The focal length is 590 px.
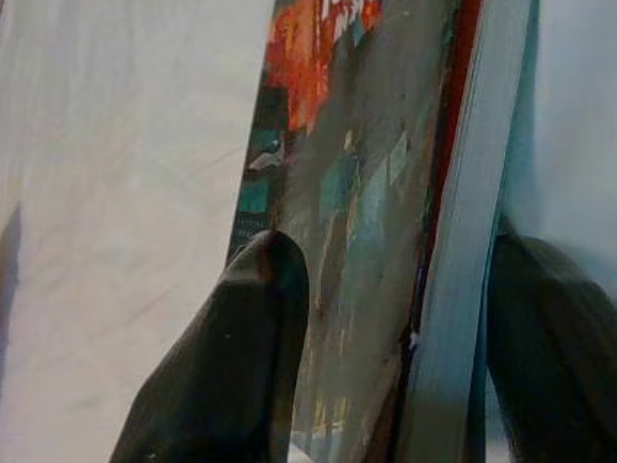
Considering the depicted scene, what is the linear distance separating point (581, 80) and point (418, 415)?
0.212 feet

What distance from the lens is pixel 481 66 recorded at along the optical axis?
10.3cm

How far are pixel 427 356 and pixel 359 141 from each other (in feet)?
0.211

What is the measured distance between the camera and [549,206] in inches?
4.02

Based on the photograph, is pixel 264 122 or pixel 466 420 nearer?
pixel 466 420

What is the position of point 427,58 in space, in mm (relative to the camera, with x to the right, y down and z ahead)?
(23, -33, 112)

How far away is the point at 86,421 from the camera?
11.73 inches

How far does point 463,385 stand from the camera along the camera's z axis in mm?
91

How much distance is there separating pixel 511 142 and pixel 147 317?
0.649ft

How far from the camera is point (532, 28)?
109 mm

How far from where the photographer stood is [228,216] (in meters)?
0.232

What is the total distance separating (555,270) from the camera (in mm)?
80

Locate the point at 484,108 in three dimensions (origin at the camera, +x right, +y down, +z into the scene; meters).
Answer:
(0.031, -0.022, 0.102)

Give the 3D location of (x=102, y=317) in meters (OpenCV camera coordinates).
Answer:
(-0.103, 0.043, 0.308)

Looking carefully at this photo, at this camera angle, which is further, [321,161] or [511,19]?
[321,161]

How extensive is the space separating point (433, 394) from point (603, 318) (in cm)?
3.0

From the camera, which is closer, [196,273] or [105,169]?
[196,273]

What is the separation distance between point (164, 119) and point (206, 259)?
9.2cm

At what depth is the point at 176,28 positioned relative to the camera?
30.5cm

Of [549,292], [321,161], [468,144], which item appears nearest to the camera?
[549,292]

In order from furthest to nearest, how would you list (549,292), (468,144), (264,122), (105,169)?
(105,169) → (264,122) → (468,144) → (549,292)

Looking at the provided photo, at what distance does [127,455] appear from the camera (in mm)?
67
